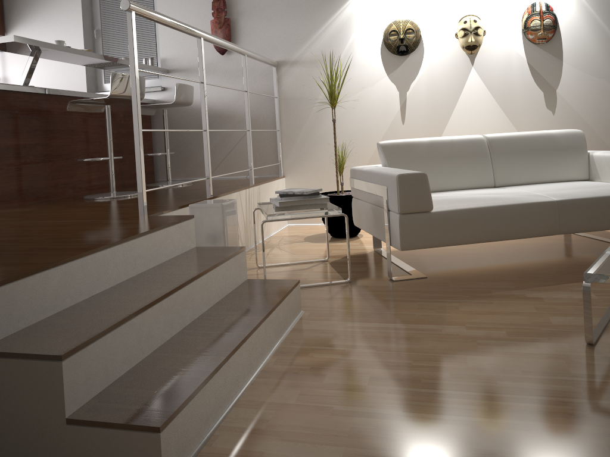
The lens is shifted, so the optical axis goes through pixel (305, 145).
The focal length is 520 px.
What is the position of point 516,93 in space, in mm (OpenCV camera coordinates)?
(1718, -422, 4231)

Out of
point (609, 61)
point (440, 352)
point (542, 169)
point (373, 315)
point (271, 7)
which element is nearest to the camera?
point (440, 352)

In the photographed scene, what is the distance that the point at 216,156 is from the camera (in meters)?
4.91

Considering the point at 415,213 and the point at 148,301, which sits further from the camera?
the point at 415,213

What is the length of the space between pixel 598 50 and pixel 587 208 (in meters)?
1.85

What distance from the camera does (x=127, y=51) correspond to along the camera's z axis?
528 centimetres

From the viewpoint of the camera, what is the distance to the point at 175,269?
2037 millimetres

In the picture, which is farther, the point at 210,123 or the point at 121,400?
the point at 210,123

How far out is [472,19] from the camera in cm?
420

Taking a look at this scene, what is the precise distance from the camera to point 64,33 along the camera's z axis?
17.4 ft

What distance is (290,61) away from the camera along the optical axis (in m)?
4.70

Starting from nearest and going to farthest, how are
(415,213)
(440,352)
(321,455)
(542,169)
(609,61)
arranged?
1. (321,455)
2. (440,352)
3. (415,213)
4. (542,169)
5. (609,61)

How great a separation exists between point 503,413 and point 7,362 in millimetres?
1293

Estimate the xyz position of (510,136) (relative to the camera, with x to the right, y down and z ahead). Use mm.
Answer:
(1364, -57, 3466)

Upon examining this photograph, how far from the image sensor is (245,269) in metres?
2.38

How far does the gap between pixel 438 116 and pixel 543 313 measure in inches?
95.3

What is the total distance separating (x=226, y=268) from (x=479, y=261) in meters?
1.63

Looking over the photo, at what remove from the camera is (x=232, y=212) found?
274 cm

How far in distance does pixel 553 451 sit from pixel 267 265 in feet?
7.03

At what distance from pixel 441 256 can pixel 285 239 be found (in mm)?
1319

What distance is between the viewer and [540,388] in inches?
60.9

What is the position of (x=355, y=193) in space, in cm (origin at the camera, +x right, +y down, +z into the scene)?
(33, 31, 336)
